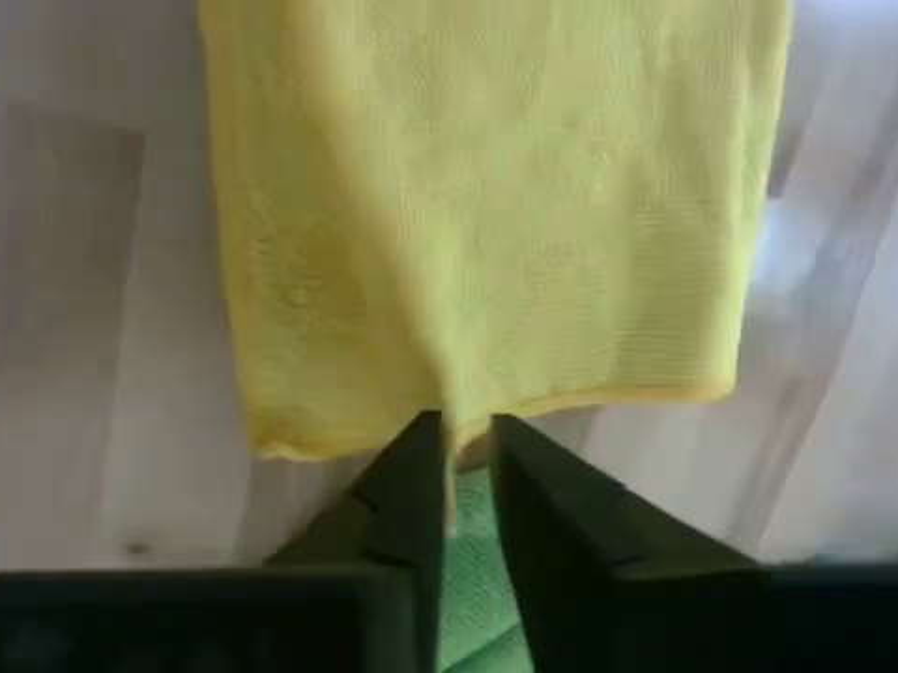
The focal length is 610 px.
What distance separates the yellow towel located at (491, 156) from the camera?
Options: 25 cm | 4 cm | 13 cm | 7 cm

13 cm

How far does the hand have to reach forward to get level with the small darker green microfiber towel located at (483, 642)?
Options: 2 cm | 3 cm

3 cm

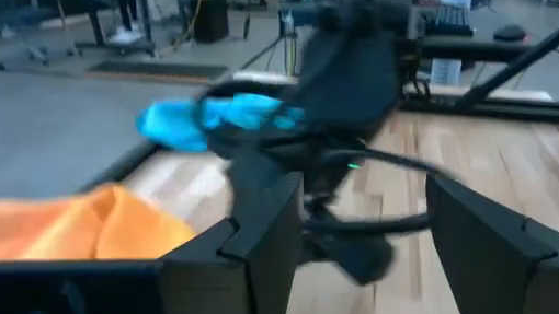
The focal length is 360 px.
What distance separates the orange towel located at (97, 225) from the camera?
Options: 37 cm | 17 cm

37 cm

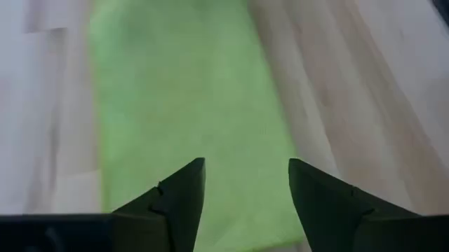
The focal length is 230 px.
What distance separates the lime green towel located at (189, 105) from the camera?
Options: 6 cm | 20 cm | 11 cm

20 cm

